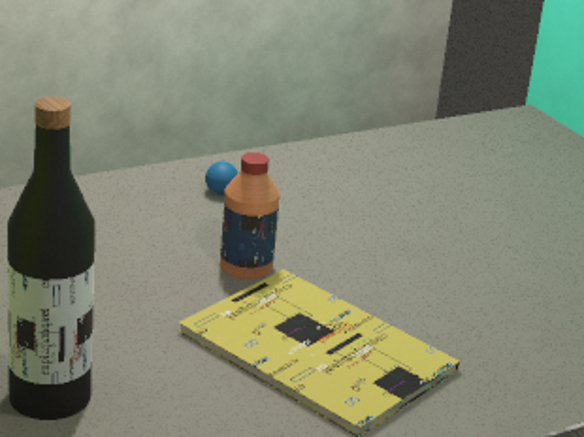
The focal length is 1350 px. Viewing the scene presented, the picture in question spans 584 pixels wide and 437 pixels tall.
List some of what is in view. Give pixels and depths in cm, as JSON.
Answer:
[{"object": "bottle", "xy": [249, 221], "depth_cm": 146.6}, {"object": "book", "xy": [321, 351], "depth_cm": 136.7}]

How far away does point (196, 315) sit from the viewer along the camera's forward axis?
140.7cm

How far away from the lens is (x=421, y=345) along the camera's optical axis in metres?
1.392

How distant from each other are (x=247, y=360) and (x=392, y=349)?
0.500ft

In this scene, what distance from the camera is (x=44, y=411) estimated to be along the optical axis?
1.246 m

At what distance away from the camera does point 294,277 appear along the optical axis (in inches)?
58.69

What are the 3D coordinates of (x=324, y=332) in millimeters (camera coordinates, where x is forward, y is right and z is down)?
(1399, 34, 118)

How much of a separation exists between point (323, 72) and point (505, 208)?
51.7cm

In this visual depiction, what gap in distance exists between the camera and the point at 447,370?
136.4 cm

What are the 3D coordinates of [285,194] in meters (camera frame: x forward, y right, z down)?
(1.690, -0.008, -0.030)

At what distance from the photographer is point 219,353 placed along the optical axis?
1366 mm

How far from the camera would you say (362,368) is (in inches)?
53.03

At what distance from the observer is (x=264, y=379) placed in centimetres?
133.2
